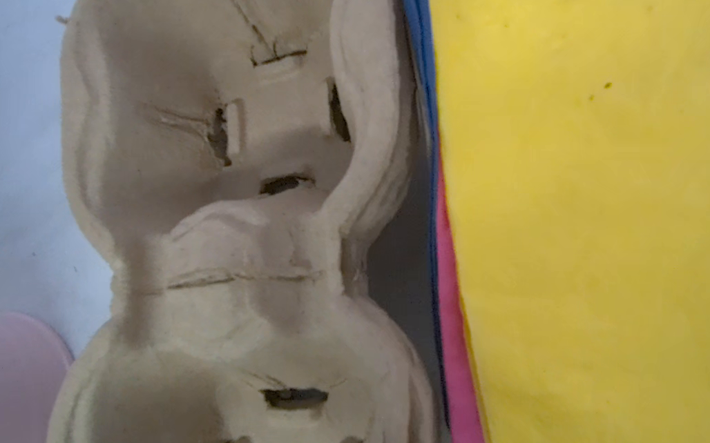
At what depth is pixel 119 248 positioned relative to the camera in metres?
0.125

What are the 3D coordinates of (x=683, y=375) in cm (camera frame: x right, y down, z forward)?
(7.1, 3.1, 9.4)

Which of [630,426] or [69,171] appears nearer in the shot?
[630,426]

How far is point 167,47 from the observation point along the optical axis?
15.5 cm

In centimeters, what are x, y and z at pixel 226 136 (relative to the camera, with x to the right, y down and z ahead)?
(-4.4, -2.8, 16.8)

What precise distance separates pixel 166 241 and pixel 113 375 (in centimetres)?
3.3

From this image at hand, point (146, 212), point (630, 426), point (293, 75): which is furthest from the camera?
point (293, 75)

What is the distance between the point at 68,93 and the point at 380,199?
9.7cm

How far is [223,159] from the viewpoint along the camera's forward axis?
0.167 meters

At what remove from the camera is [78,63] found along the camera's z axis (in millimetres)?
140

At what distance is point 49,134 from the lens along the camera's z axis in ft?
0.780

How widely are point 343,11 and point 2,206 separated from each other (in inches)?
8.22

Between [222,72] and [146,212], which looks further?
[222,72]

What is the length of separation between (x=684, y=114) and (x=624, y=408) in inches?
2.61

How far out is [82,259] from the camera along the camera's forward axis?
215 millimetres

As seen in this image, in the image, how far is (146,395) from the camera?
122mm

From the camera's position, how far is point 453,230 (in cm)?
11.3

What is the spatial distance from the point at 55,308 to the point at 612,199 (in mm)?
224

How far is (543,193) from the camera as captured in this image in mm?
111

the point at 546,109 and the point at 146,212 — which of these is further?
the point at 146,212

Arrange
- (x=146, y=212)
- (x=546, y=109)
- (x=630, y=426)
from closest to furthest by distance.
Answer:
(x=630, y=426), (x=546, y=109), (x=146, y=212)

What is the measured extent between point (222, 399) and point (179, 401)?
0.012 metres

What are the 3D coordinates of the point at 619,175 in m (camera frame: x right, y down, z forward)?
(0.064, -0.010, 0.108)
